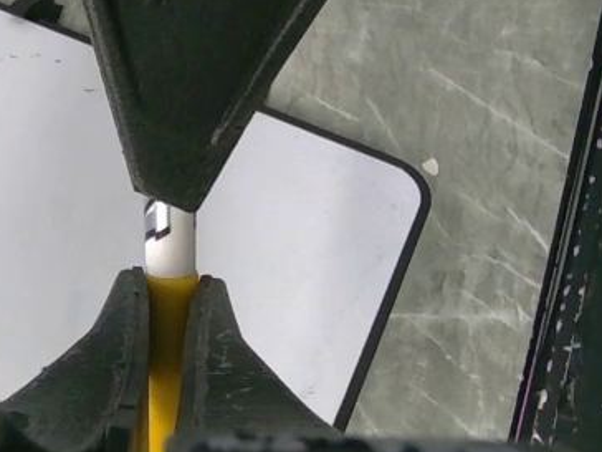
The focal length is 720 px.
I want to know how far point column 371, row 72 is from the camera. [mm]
I'd say 434 mm.
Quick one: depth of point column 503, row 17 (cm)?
It's roughly 43.3 cm from the lens.
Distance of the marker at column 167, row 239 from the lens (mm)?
Estimated at 126 mm.
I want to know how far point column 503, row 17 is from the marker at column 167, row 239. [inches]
Somewhere around 14.2 in.
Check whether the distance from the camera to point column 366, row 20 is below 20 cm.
no
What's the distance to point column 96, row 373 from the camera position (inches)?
It's 3.5 in away.
